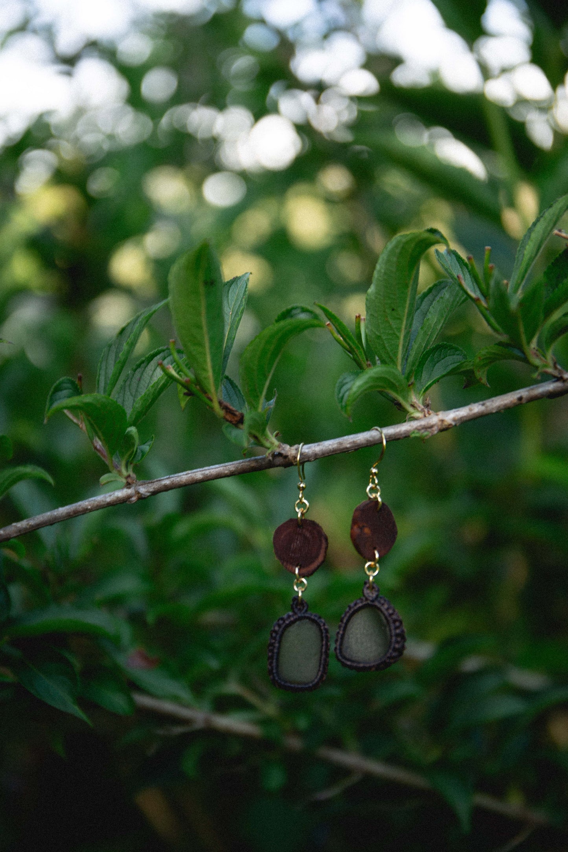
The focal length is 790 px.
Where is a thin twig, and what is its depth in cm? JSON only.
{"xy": [330, 754], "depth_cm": 25.2}
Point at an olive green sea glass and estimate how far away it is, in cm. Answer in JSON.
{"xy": [300, 652], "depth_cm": 18.5}
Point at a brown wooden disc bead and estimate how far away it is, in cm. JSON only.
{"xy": [373, 529], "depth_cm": 18.8}
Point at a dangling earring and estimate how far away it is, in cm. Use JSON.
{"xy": [371, 610], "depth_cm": 18.7}
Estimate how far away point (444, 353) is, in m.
0.182
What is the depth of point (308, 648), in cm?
18.6
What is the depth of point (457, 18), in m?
0.341
